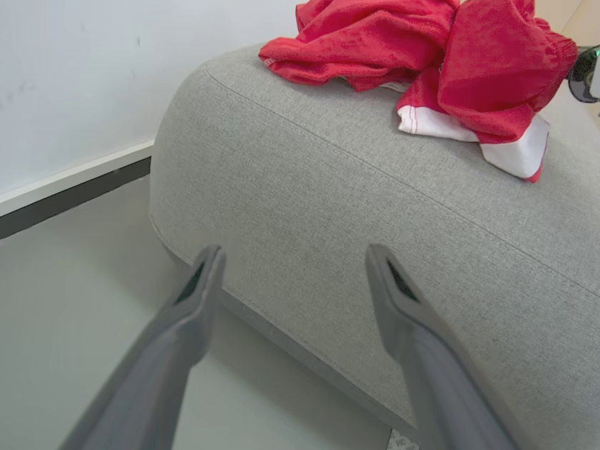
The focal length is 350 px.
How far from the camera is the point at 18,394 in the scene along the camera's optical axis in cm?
35.5

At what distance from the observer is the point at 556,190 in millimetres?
311

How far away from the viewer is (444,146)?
1.041ft

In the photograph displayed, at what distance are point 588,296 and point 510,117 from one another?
153mm

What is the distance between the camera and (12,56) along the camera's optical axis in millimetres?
383

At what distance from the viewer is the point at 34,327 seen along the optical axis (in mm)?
413

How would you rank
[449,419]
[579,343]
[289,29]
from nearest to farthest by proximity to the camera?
[449,419]
[579,343]
[289,29]

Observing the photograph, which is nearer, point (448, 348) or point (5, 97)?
point (448, 348)

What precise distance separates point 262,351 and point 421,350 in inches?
17.74

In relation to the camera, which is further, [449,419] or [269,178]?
[269,178]

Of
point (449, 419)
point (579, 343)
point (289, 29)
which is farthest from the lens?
point (289, 29)

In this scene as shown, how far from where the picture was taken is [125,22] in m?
0.485

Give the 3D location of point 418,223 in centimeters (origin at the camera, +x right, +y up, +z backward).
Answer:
(9.7, 0.1, -29.0)

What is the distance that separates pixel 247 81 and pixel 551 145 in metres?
0.316

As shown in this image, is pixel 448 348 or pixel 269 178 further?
pixel 269 178

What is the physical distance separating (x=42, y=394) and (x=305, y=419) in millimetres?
307

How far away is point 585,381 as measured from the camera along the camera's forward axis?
265 mm

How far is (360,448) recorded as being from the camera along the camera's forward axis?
1.424 ft

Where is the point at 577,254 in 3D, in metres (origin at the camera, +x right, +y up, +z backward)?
(0.218, -0.023, -0.276)

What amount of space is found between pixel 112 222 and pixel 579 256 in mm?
621

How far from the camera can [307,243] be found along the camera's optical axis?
32.3cm

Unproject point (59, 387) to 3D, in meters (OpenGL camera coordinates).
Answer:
(-0.273, -0.184, -0.374)

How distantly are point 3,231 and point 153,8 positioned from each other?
400mm
